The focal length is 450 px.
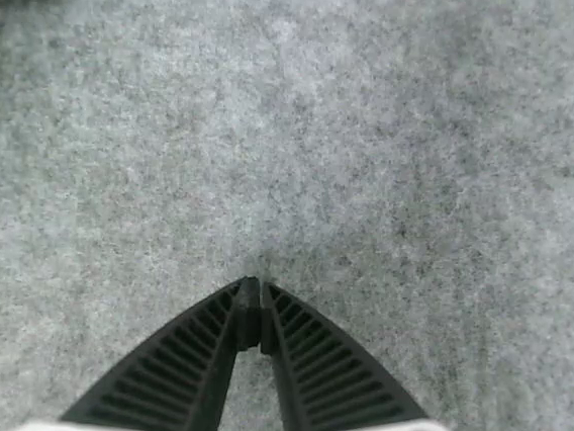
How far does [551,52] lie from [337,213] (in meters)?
0.089

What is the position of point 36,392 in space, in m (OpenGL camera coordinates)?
(-0.072, -0.051, -0.132)

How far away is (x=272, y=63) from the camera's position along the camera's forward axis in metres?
0.145

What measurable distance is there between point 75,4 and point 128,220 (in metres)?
0.071

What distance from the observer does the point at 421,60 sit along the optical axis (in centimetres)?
14.7

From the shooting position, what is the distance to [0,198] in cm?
13.8

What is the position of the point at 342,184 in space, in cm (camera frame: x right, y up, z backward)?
(1.7, 1.0, -14.2)

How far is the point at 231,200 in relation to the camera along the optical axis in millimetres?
140

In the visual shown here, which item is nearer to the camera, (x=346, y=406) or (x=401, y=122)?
(x=346, y=406)

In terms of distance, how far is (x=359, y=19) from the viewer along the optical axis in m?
0.148

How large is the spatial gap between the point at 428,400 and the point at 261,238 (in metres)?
0.069

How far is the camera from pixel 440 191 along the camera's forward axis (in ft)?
0.468

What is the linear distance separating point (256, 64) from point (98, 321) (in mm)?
92

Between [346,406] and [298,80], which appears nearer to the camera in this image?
[346,406]

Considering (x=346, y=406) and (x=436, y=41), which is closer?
(x=346, y=406)

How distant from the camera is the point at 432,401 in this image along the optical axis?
136mm

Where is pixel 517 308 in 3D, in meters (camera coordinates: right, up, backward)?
(0.071, -0.028, -0.139)

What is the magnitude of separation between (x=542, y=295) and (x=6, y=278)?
16.1cm

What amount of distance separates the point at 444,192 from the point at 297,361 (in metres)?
0.077

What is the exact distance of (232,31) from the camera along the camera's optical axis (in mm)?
146

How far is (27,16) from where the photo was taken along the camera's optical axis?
14.4cm
